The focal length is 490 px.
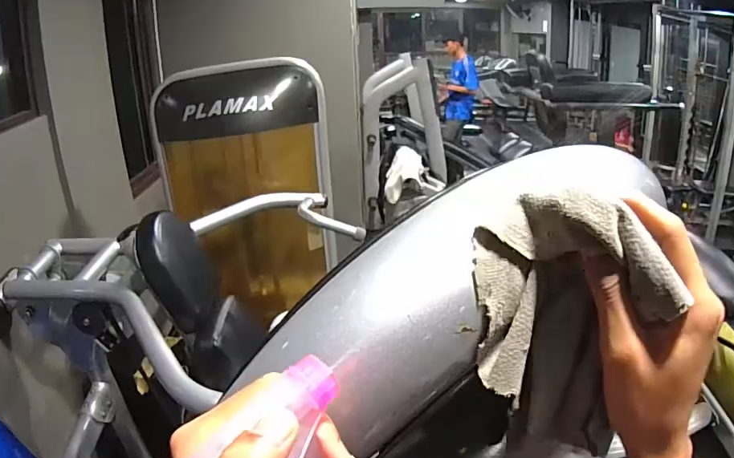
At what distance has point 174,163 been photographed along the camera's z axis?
6.177 ft

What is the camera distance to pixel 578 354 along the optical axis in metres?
0.240

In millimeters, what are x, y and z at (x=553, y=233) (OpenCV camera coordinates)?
(92, 0, 234)

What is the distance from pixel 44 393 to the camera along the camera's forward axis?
139.4cm

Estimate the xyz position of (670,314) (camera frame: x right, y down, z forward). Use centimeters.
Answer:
(14.2, 3.5, 19.7)

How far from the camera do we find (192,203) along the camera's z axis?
200.9 centimetres

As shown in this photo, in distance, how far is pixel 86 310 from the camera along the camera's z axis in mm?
1098

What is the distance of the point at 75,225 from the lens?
68.17 inches

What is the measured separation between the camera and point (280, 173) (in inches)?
69.20

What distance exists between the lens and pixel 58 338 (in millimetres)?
1231

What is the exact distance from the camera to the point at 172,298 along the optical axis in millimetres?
1119

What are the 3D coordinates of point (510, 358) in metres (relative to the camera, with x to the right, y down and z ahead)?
(0.072, 0.064, 0.234)
